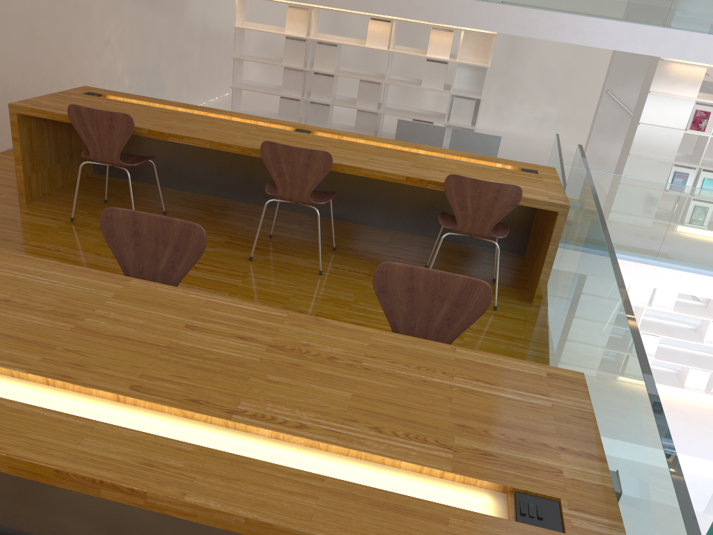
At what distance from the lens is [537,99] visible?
10.5 meters

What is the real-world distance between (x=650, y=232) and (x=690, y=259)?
47cm

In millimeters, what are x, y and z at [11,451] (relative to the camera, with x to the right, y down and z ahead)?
(-670, 358, 1200)

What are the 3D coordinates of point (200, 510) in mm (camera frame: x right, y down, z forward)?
(-291, 453, 1150)

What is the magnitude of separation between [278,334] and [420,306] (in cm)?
55

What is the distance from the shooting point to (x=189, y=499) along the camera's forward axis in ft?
3.78

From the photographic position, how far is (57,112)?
3506mm

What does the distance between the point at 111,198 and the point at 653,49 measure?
4.44 meters

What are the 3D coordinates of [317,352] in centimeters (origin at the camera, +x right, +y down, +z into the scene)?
(-10, 23, 165)

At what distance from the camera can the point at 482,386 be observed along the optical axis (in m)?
1.60

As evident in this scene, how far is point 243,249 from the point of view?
3605 mm

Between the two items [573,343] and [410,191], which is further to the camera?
[410,191]

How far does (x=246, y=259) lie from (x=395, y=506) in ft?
8.04

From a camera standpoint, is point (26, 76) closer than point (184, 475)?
No

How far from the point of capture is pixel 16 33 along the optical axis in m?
5.44

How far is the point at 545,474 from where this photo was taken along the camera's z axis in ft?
4.39

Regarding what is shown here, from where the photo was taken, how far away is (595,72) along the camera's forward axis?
10.2m

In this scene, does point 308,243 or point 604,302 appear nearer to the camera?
point 604,302

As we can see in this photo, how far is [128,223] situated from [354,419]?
1176mm

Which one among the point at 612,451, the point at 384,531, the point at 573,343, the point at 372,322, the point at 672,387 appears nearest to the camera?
the point at 384,531

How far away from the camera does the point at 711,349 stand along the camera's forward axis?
967 centimetres

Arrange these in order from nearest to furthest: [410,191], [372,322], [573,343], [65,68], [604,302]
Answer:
[604,302], [573,343], [372,322], [410,191], [65,68]

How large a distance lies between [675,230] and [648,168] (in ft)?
3.68
